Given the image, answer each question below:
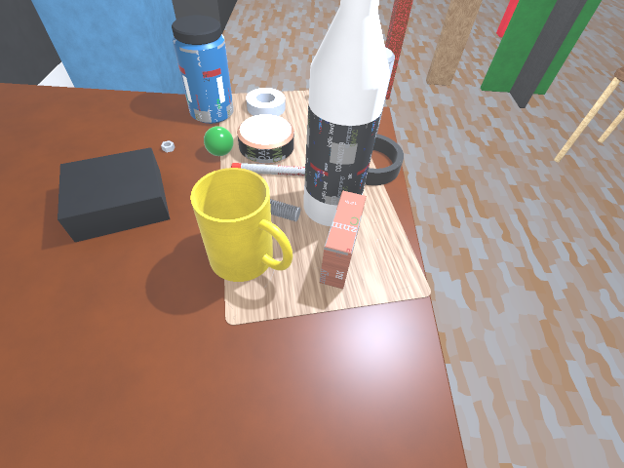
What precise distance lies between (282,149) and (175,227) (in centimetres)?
18.5

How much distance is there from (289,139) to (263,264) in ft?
0.690

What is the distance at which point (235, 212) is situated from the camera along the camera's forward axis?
1.339ft

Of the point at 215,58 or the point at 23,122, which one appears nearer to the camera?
the point at 215,58

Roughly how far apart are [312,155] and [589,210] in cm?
171.4

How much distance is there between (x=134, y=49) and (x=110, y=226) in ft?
4.831

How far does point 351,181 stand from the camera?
39.7 cm

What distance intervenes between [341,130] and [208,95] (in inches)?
11.55

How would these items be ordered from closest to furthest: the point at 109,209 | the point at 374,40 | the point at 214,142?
the point at 374,40
the point at 109,209
the point at 214,142

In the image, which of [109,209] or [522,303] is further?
[522,303]

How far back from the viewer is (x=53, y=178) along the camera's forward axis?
482 mm

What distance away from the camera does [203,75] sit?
1.681ft

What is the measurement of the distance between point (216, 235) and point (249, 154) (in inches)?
8.51

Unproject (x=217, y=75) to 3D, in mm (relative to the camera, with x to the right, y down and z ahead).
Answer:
(-141, -237, 523)

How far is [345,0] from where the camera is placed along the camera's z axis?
0.921 ft

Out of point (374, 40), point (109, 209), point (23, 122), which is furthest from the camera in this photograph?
point (23, 122)

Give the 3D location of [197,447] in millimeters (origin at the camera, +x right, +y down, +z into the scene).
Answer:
(-96, 178, 293)

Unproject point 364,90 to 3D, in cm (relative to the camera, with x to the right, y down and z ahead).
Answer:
(4.6, -12.8, 31.1)

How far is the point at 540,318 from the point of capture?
1210 mm

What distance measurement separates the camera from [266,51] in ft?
7.836

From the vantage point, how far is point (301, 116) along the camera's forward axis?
60.9cm

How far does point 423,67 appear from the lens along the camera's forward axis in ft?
7.739

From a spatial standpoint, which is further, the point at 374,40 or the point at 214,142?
the point at 214,142
